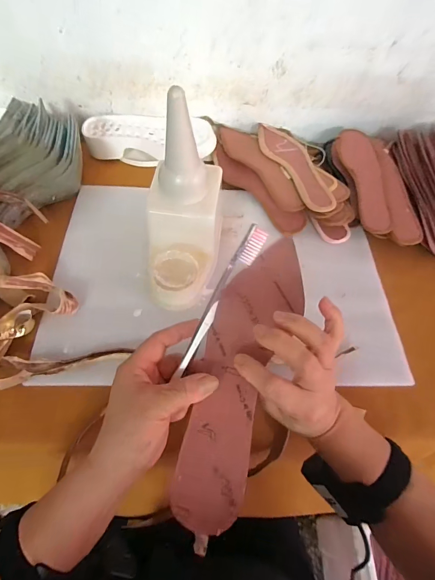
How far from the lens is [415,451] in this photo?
0.420m

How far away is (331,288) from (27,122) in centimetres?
59.1

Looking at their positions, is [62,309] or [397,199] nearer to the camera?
[62,309]

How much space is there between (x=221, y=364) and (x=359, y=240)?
41.1 centimetres

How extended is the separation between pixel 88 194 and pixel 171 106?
0.297 meters

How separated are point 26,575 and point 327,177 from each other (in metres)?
0.642

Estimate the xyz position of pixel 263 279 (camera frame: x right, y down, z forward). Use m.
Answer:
(0.045, -0.011, 0.333)

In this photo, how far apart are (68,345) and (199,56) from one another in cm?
53.4

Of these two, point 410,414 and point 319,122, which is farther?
point 319,122

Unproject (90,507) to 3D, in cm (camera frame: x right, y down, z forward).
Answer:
(-9.6, 16.4, 25.4)

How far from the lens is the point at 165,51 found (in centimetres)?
58.7

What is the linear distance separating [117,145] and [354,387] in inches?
23.35

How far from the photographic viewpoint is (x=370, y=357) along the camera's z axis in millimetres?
478

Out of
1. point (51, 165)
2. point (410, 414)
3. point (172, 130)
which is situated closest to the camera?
point (172, 130)

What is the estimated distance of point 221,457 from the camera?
259mm

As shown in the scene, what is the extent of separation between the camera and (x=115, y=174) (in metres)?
0.712

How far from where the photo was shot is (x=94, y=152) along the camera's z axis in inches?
26.23

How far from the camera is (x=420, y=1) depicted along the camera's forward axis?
53.4 centimetres

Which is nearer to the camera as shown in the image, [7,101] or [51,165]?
[51,165]

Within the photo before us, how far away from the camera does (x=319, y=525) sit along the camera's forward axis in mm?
910

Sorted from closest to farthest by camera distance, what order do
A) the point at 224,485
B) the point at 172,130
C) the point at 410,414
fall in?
the point at 224,485, the point at 172,130, the point at 410,414

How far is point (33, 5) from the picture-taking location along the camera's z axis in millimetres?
535

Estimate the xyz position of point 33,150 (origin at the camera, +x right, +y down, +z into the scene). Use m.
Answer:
(-0.311, -0.235, 0.570)
